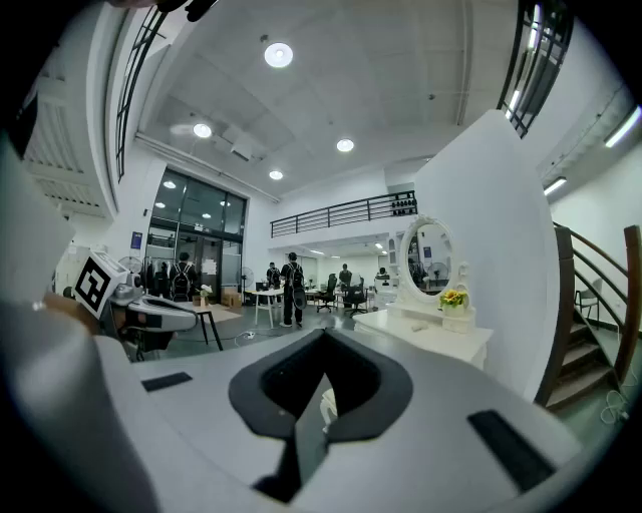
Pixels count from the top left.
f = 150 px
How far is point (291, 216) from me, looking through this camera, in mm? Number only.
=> 6184
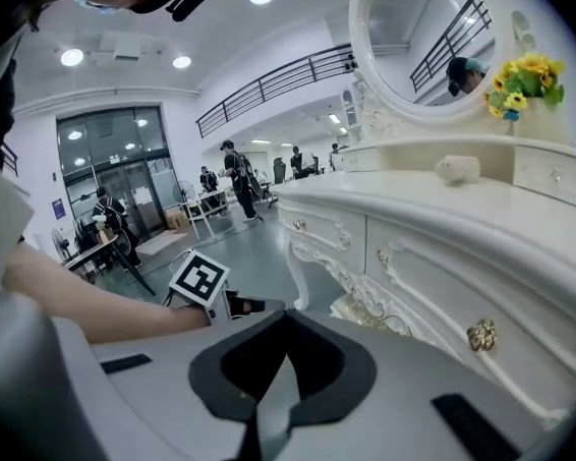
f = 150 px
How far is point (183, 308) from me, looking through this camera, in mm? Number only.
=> 168
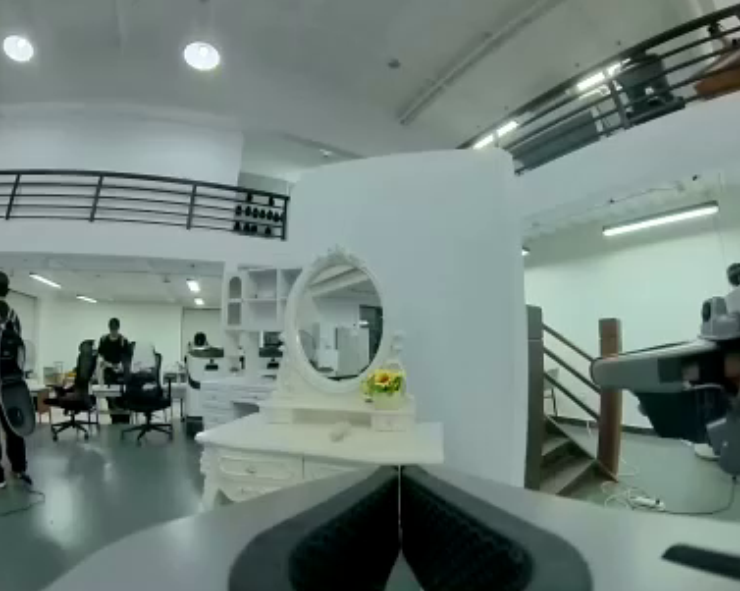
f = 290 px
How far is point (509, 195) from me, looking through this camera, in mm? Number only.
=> 1263
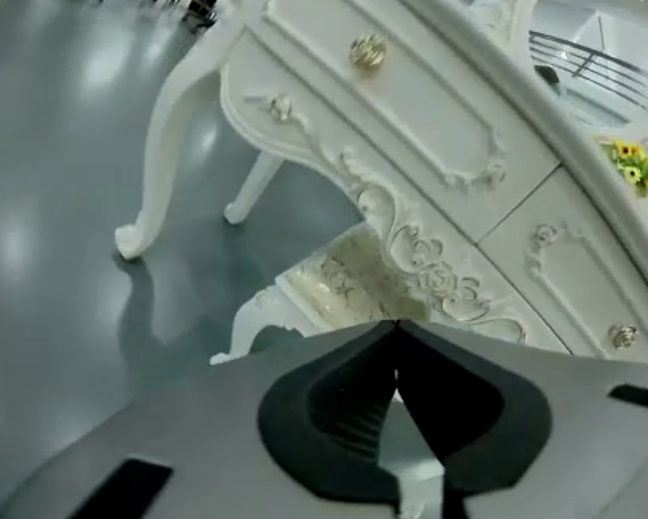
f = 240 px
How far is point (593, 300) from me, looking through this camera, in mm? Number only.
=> 164
